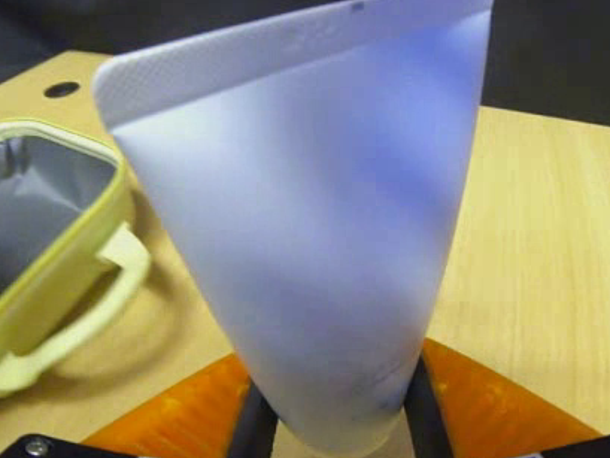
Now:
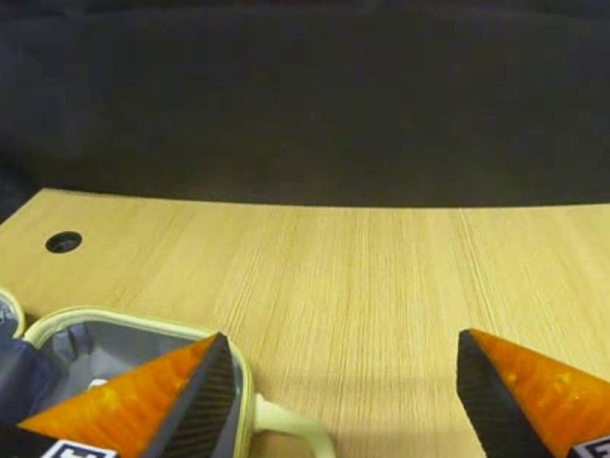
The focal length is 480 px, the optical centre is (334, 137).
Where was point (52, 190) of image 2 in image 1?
[75, 51]
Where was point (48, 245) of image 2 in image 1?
[47, 91]
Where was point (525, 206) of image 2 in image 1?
[538, 114]
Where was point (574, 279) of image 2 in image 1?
[564, 198]
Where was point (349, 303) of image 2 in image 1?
hidden
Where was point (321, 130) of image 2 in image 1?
out of view
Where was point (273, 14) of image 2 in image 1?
out of view
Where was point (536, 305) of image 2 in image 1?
[501, 213]
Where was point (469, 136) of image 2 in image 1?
hidden
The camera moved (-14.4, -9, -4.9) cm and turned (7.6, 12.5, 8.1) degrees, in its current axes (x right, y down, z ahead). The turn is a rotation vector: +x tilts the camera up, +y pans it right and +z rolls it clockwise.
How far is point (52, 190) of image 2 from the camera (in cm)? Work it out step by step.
Match in image 1: (75, 51)
Lens distortion: too large to triangulate
Depth ~ 63.4 cm
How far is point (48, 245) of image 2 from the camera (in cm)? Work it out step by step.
Match in image 1: (47, 91)
Lens distortion: too large to triangulate
Depth ~ 53.0 cm
